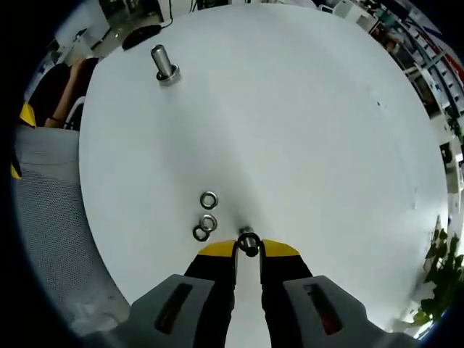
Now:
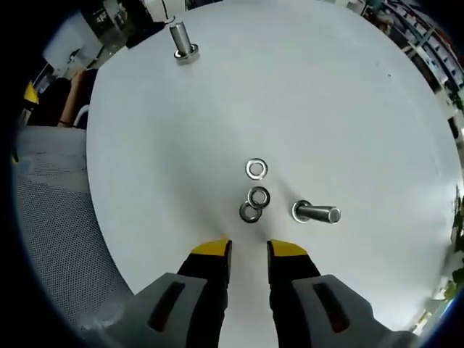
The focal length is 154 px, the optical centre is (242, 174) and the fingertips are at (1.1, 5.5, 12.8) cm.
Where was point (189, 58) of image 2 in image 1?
[170, 80]
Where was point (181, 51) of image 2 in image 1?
[163, 72]
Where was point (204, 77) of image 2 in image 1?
[184, 99]
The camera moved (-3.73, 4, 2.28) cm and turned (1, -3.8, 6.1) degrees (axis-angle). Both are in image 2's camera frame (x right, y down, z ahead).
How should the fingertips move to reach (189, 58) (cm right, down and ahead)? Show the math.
Match in image 1: (170, 80)
Lens distortion: too large to triangulate
Estimated depth ≈ 15.7 cm
Right of the camera ≈ -7.3 cm
Down from the camera ≈ -16.0 cm
From the fingertips = (right, down, depth) - fingertips = (-7.3, -16.0, 15.7) - (1.1, 5.5, 12.8) = (-8.4, -21.5, 2.9) cm
If I closed now, would that point be between the fingertips? no
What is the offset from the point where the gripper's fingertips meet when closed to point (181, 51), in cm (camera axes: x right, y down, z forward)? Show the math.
Match in image 1: (163, 72)
Lens distortion: too large to triangulate
Estimated depth ≈ 14.4 cm
Right of the camera ≈ -8.2 cm
Down from the camera ≈ -16.6 cm
From the fingertips = (right, down, depth) - fingertips = (-8.2, -16.6, 14.4) - (1.1, 5.5, 12.8) = (-9.3, -22.1, 1.6) cm
If I closed now, would that point be between the fingertips? no
